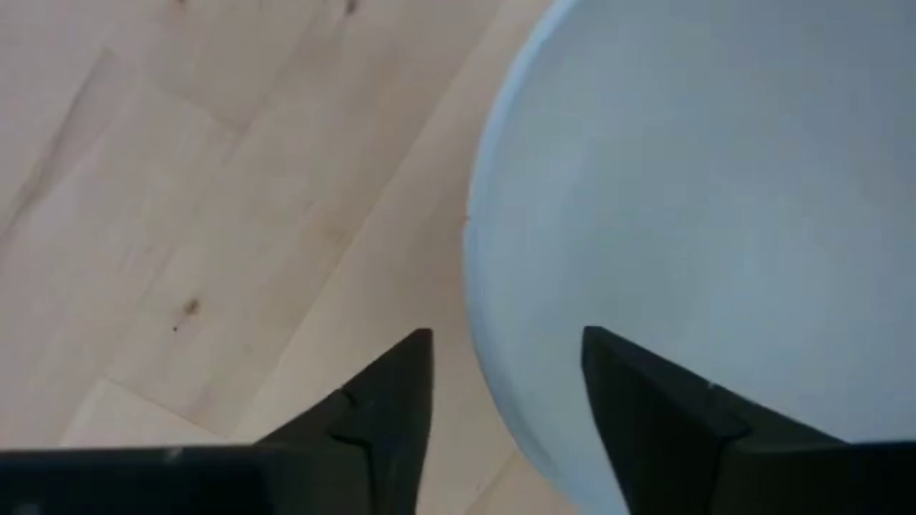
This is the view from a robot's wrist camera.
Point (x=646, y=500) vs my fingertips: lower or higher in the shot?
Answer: lower
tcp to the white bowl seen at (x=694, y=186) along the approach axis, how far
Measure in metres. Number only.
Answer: 0.054
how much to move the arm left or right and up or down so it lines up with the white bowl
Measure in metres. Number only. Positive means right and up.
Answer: 0.066, 0.027
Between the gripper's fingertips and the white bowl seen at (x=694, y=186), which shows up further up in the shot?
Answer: the white bowl seen at (x=694, y=186)
